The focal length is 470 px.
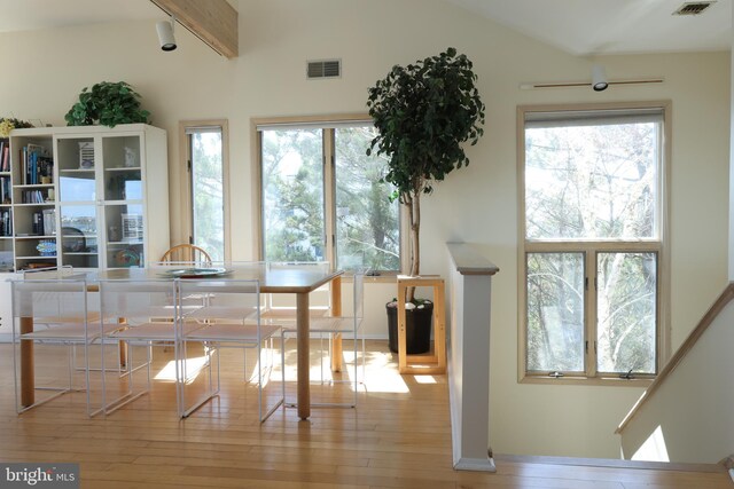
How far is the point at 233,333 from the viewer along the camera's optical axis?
2514 millimetres

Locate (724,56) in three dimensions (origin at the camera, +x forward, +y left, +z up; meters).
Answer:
(3.84, -2.91, 1.53)

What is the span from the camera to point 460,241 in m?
4.14

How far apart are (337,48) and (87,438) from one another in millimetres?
3467

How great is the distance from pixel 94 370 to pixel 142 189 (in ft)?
5.16

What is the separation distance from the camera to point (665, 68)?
12.8 ft

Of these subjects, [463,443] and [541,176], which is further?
[541,176]

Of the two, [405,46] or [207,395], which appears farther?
[405,46]

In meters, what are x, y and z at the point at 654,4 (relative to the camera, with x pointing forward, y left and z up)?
(3.17, -1.93, 1.62)

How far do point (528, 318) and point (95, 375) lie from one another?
3.46 metres

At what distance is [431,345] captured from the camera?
3992 millimetres

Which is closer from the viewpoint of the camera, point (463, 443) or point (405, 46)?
point (463, 443)

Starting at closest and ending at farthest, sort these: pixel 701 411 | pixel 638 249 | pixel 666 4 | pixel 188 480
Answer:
pixel 188 480 → pixel 701 411 → pixel 666 4 → pixel 638 249

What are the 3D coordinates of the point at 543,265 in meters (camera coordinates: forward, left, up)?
(4.15, -1.55, -0.18)

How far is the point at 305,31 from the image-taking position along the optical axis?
13.9 ft

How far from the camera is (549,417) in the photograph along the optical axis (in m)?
4.11

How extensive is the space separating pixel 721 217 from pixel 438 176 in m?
2.41

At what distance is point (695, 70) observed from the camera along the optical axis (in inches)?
152

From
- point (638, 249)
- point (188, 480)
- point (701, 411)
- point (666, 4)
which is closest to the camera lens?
point (188, 480)

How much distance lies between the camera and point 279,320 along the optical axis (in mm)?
3396

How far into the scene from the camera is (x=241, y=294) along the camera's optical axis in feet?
8.41

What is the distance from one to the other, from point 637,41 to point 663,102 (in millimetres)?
561

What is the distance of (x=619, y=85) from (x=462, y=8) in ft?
4.82
